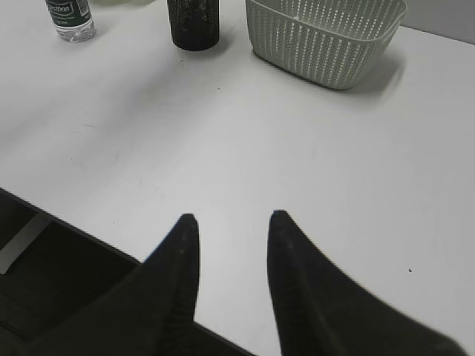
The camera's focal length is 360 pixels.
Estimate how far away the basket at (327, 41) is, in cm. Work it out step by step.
Physical size ≈ 18.5 cm
Opposite edges: (252, 44), (387, 44)
Size in pixels = 387 - 252 = 135 px
Distance = focal length · physical size / size in pixels = 360 · 18.5 / 135 = 49.3 cm
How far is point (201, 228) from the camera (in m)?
0.370
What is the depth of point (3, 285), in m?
1.059
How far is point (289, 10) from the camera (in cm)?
60.4
